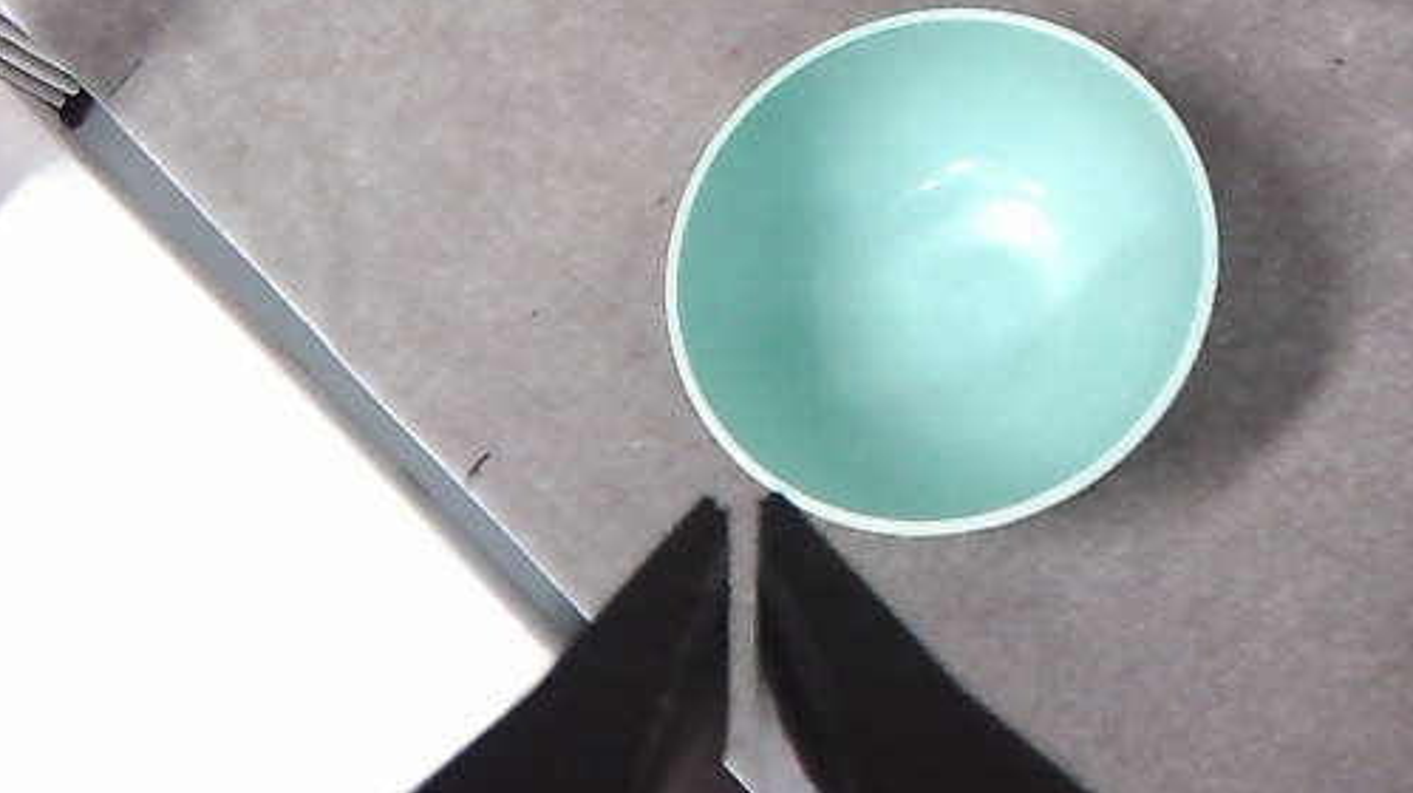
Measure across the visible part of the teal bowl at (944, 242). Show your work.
Physical size ≈ 11.9 cm
Edges: (669, 271), (1216, 271)
Apparent size = 1216 - 669 = 547 px
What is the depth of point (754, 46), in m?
0.377
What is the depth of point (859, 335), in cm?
32.8
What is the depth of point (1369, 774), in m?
0.261
